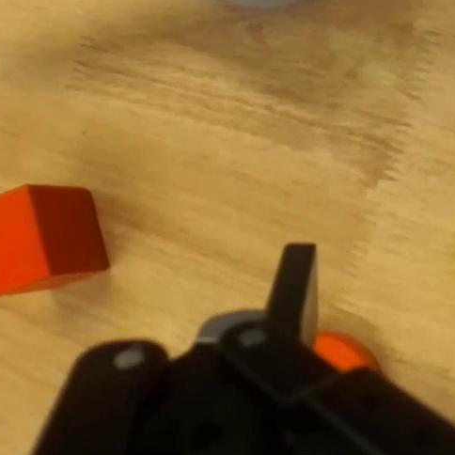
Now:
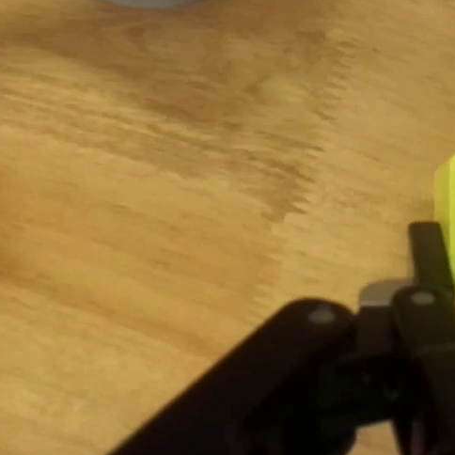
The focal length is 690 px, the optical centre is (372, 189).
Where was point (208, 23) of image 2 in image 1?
[314, 19]
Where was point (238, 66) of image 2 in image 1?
[339, 54]
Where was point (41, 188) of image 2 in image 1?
[181, 159]
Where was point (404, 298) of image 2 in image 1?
on the gripper
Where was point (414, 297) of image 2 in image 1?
on the gripper
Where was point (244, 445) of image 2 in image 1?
on the gripper
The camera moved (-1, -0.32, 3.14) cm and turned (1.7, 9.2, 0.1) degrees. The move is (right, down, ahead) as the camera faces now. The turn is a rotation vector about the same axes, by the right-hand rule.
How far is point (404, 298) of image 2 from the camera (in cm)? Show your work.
In image 1: it moves with the camera, so can't triangulate
Depth by eye ≈ 12.7 cm
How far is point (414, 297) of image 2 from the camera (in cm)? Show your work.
In image 1: it moves with the camera, so can't triangulate
Depth by eye ≈ 12.8 cm
